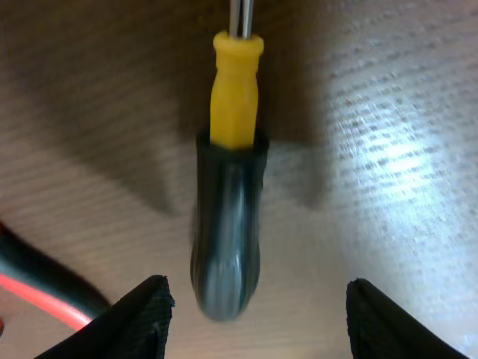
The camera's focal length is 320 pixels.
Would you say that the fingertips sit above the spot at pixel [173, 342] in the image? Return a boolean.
true
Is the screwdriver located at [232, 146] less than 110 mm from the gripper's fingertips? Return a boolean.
true
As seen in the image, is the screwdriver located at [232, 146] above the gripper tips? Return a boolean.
true
